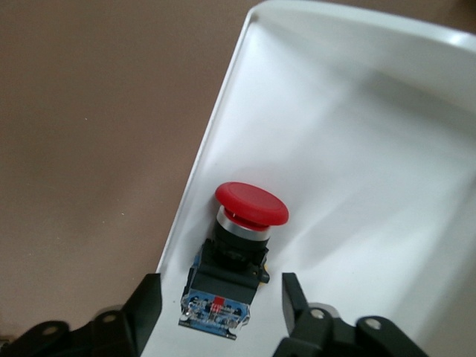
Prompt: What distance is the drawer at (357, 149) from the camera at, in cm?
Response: Looks like 15.8 cm.

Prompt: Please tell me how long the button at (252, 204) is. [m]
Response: Maybe 0.037 m.

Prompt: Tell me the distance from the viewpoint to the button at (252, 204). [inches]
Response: The camera is 5.5 in from the button at (252, 204).

